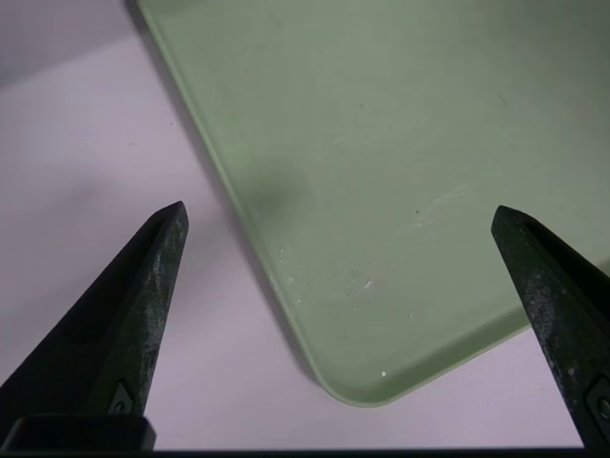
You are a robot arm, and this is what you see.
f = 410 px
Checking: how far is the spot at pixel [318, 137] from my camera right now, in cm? 21.4 cm.
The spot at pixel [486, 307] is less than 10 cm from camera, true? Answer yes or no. No.
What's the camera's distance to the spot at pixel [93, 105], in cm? 19.8 cm.
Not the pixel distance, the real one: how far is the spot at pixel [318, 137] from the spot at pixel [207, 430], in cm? 16.8 cm.
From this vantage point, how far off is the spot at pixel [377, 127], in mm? 219 mm.
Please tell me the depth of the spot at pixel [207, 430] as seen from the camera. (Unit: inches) 8.7 in.
